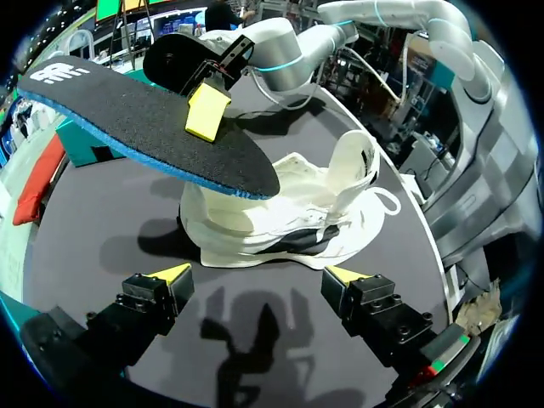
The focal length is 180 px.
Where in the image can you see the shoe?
(288,212)

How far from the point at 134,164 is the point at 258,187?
1.122 feet

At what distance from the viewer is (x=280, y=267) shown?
232mm

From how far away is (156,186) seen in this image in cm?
28.1

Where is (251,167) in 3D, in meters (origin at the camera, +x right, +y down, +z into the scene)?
(-0.011, -0.026, 0.125)

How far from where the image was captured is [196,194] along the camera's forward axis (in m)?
0.144

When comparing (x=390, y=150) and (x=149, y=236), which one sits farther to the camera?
(x=390, y=150)

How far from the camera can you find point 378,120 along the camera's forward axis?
2.520 m

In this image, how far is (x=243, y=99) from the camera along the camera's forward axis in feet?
1.722

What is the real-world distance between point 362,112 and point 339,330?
3.314m

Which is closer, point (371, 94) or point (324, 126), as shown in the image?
point (324, 126)

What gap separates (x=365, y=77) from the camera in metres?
1.923

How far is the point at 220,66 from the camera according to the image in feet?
0.438

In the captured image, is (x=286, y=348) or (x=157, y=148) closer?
(x=157, y=148)

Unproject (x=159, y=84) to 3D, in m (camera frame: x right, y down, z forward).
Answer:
(-0.120, -0.133, 0.142)

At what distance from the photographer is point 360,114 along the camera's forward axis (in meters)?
2.450

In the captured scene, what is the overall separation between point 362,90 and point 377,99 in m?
0.732

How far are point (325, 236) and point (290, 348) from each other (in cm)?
15.0
